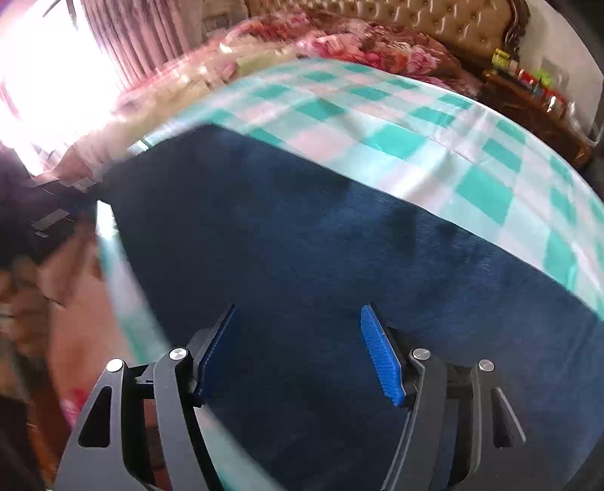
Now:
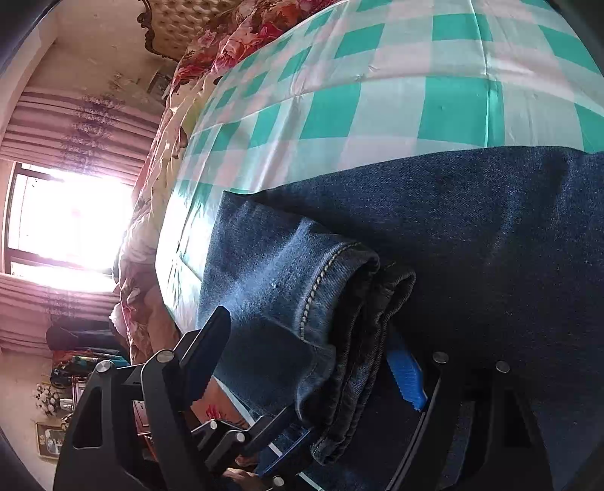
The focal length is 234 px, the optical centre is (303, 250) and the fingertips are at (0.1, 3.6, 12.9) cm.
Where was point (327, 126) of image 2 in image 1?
[483, 203]
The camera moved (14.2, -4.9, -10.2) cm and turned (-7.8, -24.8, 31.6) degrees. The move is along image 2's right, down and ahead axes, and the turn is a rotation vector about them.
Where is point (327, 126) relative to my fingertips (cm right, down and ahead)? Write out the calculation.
Same point in image 1: (483, 203)
Lens distortion: too large to triangulate
Estimated depth ≈ 17.7 cm
Right of the camera ≈ 2.0 cm
Down from the camera ≈ -10.5 cm
Offset = (right, down, depth) - fingertips = (2.0, -10.5, 17.7) - (0.1, 3.6, 12.9) = (1.9, -14.1, 4.8) cm
Would the fingertips close on that exact spot? no
